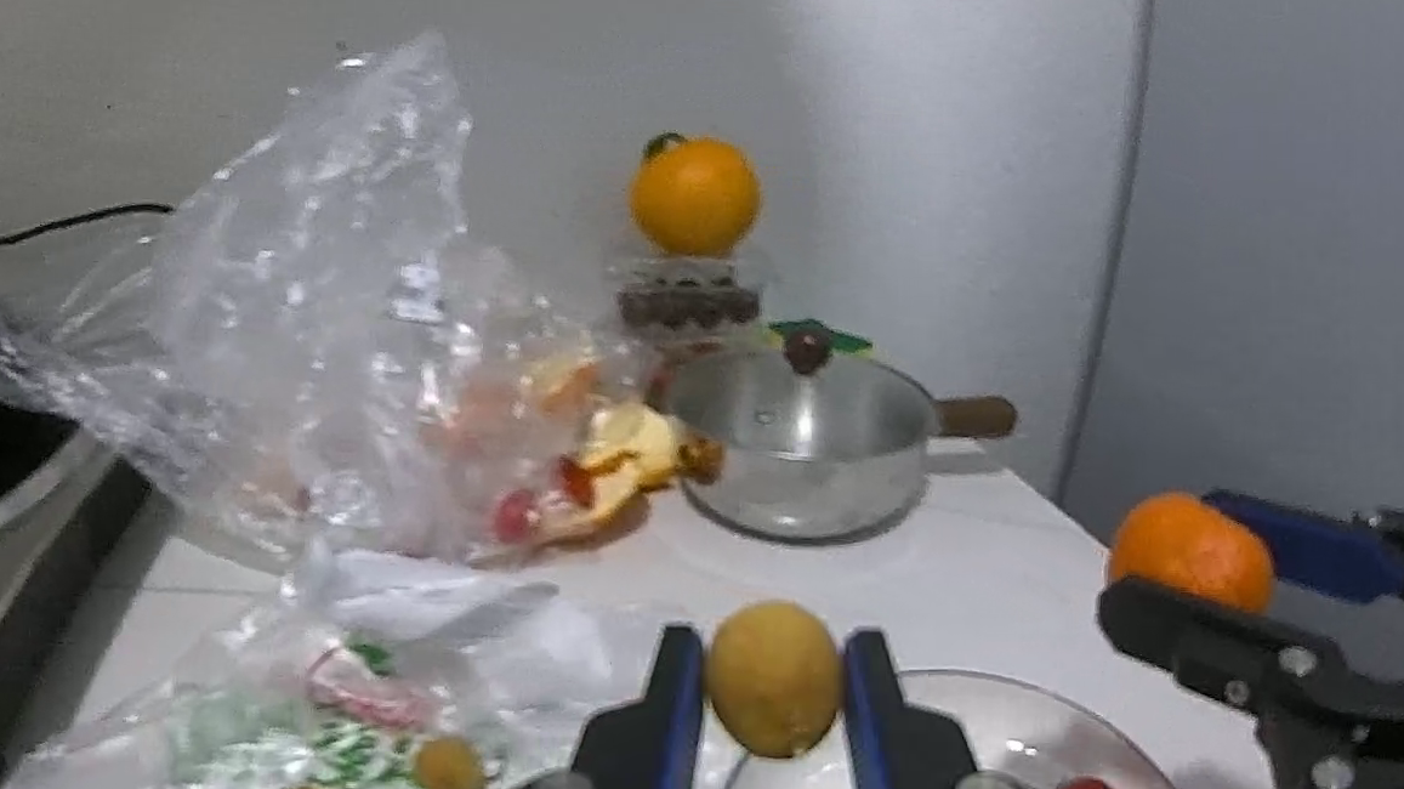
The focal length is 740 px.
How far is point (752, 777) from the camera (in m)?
0.24
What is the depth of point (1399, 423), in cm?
36.2
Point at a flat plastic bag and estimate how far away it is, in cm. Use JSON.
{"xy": [203, 776], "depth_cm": 22.0}
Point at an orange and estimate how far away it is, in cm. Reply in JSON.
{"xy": [694, 193], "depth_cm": 49.5}
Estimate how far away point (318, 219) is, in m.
0.28
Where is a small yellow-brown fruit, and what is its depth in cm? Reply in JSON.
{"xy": [773, 677], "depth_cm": 10.7}
